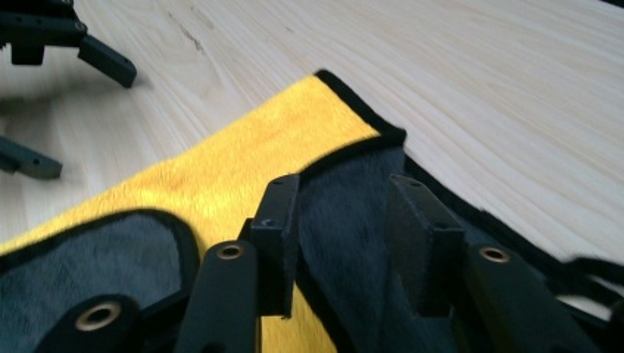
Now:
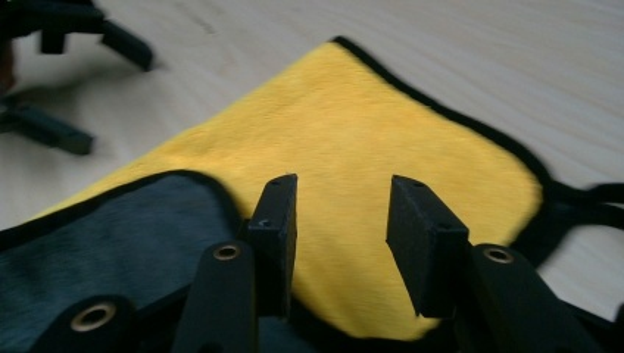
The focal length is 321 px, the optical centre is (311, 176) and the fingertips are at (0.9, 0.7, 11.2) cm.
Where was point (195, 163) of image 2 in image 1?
[164, 201]
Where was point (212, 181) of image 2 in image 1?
[179, 224]
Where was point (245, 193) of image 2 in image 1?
[212, 238]
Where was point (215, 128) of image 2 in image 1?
[188, 164]
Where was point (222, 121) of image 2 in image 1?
[196, 156]
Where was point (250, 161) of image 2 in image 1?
[221, 201]
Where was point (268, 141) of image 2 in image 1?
[242, 180]
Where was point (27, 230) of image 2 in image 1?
out of view
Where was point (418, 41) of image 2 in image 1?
[407, 75]
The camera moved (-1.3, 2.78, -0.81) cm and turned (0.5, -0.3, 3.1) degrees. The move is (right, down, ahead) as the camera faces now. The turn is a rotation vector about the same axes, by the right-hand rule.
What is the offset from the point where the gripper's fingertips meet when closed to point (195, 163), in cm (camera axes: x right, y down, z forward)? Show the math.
In image 1: (164, 201)
Lens distortion: small
With the camera's turn undone = (164, 201) rotated by (-0.5, 0.3, -3.1) degrees = (168, 212)
Disparity in y = 212 - 163 = 49 px
Pixels from centre = 212 - 176 = 36 px
Depth = (focal length * move down - pixels from centre * move ahead) / disparity = (321 * 2.78 - 36 * (-0.81)) / 49 = (892.38 - (-29.16)) / 49 = 921.54 / 49 = 18.8 cm
Right of the camera = (x - centre x) * depth / focal length = (195 - 311) * 18.8 / 321 = -6.8 cm
Down from the camera = (y - centre y) * depth / focal length = (163 - 176) * 18.8 / 321 = -0.8 cm
Offset = (right, down, depth) - fingertips = (-6.8, -0.8, 18.8) - (0.9, 0.7, 11.2) = (-7.7, -1.5, 7.6) cm
Is that point where the fingertips would close? no
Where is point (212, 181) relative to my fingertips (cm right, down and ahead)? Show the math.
In image 1: (179, 224)
Lens distortion: small
With the camera's turn undone = (179, 224) rotated by (-0.5, 0.3, -3.1) degrees = (184, 234)
Disparity in y = 234 - 181 = 53 px
Pixels from centre = 234 - 176 = 58 px
Depth = (focal length * move down - pixels from centre * move ahead) / disparity = (321 * 2.78 - 58 * (-0.81)) / 53 = (892.38 - (-46.98)) / 53 = 939.36 / 53 = 17.7 cm
Right of the camera = (x - centre x) * depth / focal length = (212 - 311) * 17.7 / 321 = -5.5 cm
Down from the camera = (y - centre y) * depth / focal length = (181 - 176) * 17.7 / 321 = 0.3 cm
Offset = (right, down, depth) - fingertips = (-5.5, 0.3, 17.7) - (0.9, 0.7, 11.2) = (-6.4, -0.4, 6.5) cm
Is that point where the fingertips would close? no
